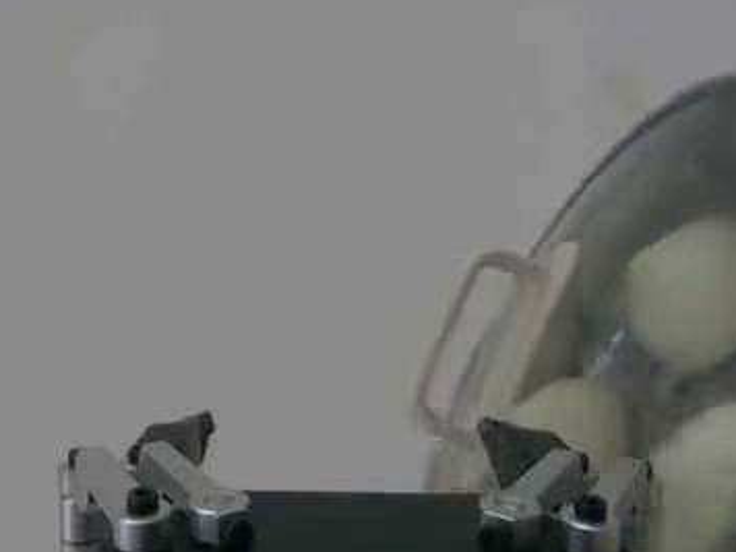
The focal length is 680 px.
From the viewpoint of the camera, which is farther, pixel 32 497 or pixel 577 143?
pixel 577 143

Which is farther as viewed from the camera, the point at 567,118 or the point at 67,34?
the point at 567,118

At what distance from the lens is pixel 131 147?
0.625m

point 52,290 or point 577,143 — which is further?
point 577,143

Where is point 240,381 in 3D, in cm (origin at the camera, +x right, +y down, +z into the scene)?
(-11.6, 9.5, 61.3)

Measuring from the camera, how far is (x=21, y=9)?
62.3 cm

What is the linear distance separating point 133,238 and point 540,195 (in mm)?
393

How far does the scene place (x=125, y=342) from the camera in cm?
60.3

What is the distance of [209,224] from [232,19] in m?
0.205

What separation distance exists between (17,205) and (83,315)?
4.71 inches

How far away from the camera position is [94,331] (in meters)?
0.600

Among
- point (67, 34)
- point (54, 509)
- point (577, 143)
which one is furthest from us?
point (577, 143)

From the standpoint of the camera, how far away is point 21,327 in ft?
1.942

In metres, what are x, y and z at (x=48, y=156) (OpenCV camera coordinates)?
(-0.299, -0.112, 0.612)

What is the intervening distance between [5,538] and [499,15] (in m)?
0.678

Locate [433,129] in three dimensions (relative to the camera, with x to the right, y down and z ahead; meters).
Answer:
(0.062, -0.144, 0.670)

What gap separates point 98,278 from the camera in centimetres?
60.7

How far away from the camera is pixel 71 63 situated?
622 mm

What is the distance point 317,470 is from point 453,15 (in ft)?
1.521

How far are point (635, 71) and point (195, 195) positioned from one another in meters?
0.466

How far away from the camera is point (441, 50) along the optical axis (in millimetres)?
683

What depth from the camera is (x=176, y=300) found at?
614 mm

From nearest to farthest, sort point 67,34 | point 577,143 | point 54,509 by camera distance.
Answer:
point 54,509 → point 67,34 → point 577,143
